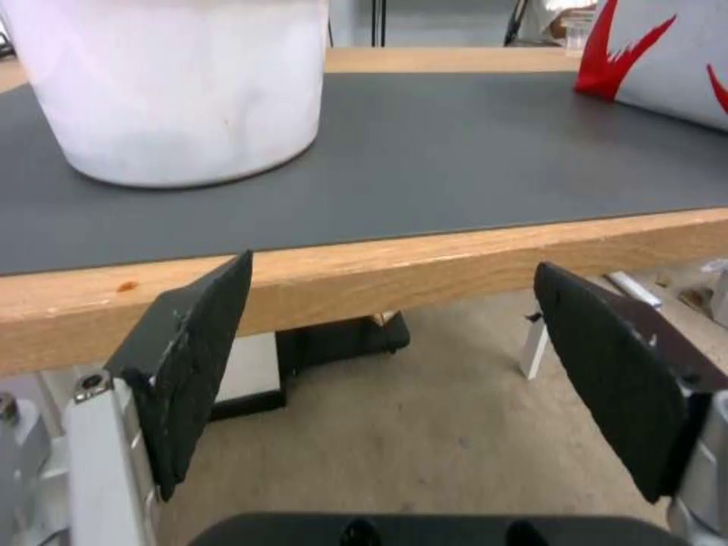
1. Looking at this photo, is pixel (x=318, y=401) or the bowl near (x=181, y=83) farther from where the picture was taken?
Pixel (x=318, y=401)
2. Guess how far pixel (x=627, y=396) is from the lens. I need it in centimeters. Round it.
9 centimeters
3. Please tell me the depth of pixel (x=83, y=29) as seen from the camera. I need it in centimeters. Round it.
19 centimeters
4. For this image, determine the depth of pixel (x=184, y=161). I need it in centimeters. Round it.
23 centimeters
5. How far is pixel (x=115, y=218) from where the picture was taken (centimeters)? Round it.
22 centimeters
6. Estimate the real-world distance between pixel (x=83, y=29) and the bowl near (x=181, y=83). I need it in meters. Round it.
0.05 meters
